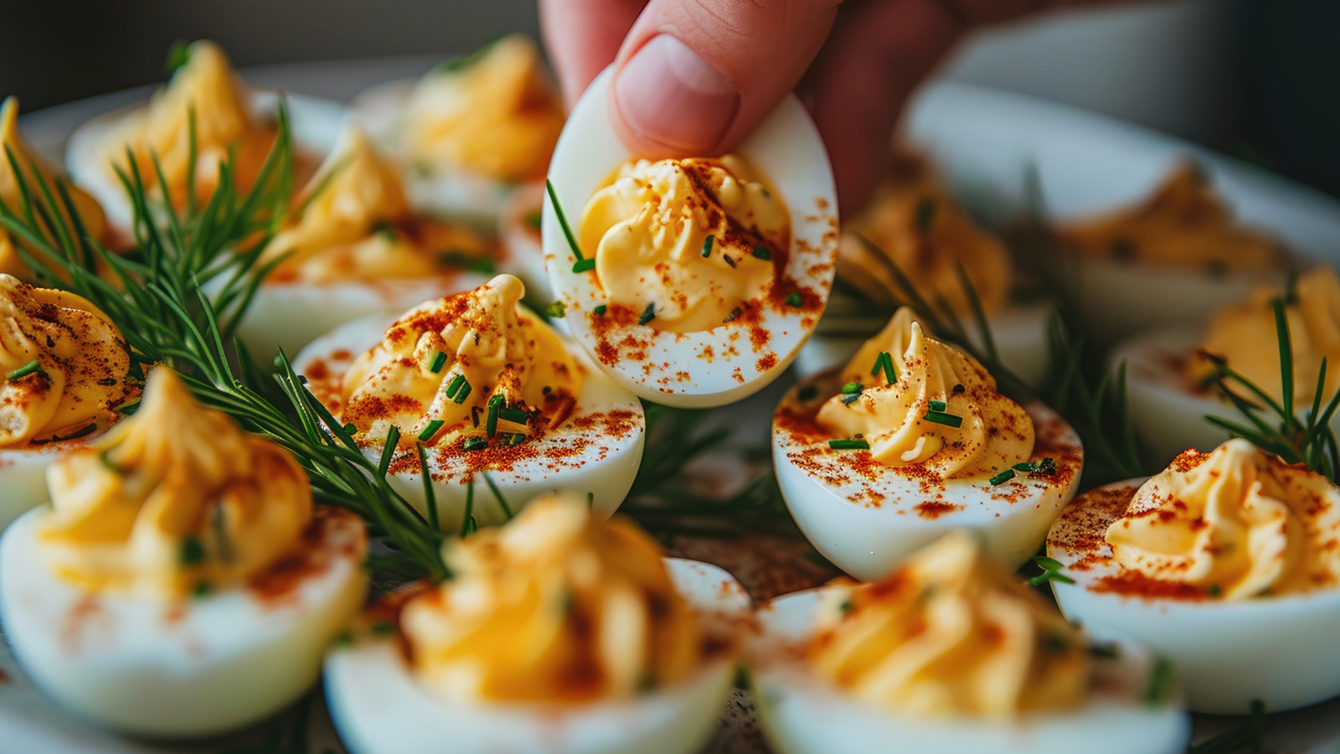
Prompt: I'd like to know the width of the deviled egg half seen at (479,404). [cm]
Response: About 3.9 centimetres across.

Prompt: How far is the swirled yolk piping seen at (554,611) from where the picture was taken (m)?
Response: 0.166 metres, roughly.

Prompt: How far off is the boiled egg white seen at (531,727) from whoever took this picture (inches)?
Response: Close to 6.5 inches.

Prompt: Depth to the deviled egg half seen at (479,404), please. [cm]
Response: Roughly 21.6 centimetres.

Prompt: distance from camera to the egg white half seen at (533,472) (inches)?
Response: Roughly 8.1 inches.

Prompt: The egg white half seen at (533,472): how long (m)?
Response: My estimate is 0.054 metres.

